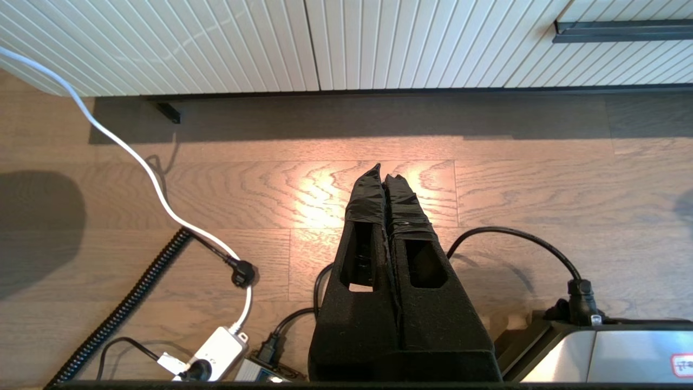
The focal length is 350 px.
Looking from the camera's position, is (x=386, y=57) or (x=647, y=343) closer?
(x=647, y=343)

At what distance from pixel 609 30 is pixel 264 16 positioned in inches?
16.31

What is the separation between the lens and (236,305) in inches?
24.15

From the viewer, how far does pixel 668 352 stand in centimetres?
36.7

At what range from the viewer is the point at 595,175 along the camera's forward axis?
66.6cm

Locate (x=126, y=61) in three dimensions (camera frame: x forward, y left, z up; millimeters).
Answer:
(486, 306, 191)

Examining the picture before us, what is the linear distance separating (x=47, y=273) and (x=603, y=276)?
0.998m

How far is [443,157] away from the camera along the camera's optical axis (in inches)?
26.68

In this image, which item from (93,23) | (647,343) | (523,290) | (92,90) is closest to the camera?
(647,343)

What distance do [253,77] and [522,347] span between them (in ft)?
1.704

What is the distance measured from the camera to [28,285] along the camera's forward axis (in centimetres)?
62.8

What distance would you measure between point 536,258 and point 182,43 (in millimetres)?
658

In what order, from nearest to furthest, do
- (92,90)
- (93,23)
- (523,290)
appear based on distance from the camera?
(93,23) → (92,90) → (523,290)

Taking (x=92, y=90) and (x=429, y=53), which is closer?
(x=429, y=53)

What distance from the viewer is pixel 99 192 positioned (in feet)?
2.161

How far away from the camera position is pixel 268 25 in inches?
16.78

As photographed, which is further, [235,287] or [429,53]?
[235,287]

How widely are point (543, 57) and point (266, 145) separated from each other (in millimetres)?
480

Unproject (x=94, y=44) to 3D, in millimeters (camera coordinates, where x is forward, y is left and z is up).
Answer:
(451, 325, 199)

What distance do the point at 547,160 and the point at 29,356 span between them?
0.990m

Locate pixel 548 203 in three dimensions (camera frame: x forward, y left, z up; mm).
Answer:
(657, -374, -8)

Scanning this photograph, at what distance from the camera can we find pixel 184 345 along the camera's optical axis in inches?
23.60

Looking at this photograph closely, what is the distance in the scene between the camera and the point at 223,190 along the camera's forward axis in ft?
2.165
